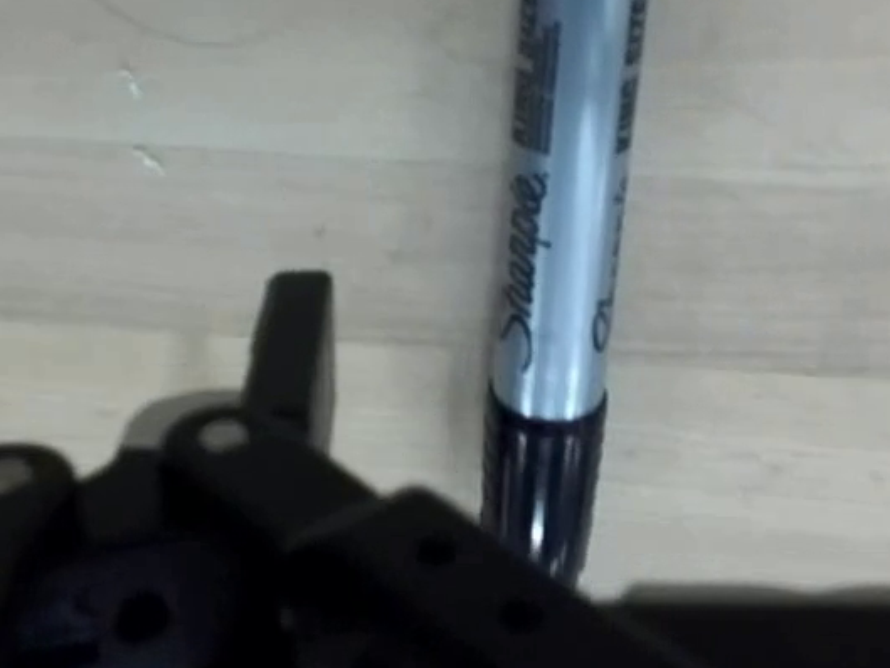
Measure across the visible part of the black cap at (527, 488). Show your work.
Actual size ≈ 2.1 cm
Edges: (483, 486), (592, 493)
Size in pixels = √((592 - 483)² + (493 - 486)²) = 109 px
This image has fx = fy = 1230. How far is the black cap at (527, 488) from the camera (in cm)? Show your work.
Depth = focal length × actual size / size in pixels = 1230 × 2.1 / 109 = 23.7 cm
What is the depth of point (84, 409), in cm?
26.0
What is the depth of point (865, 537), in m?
0.267
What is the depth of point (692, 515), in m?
0.267
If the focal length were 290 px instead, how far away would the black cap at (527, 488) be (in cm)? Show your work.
Depth = focal length × actual size / size in pixels = 290 × 2.1 / 109 = 5.6 cm
